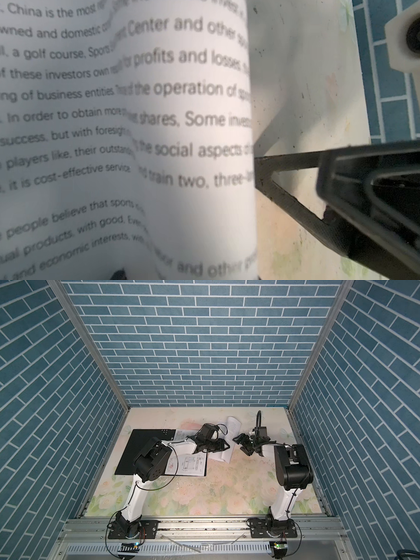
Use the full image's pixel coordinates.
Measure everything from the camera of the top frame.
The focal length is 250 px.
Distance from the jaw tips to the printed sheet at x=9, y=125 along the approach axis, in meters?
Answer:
~0.01 m
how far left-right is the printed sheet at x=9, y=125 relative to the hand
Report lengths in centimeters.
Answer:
5 cm left
